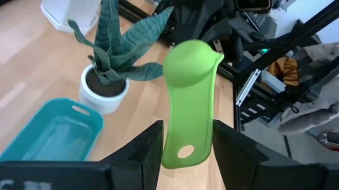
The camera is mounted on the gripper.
Tell me the distance from the viewpoint to the green measuring cup at (189, 100). In metres, please. Roughly is fine.
0.11m
What's the distance between the spot at pixel (29, 137) and the green measuring cup at (189, 100), in metres? Roughly is fine.
0.31m
How much more depth does the spot at pixel (323, 52) have than the spot at pixel (135, 101), in metres? Roughly is fine.
0.81m
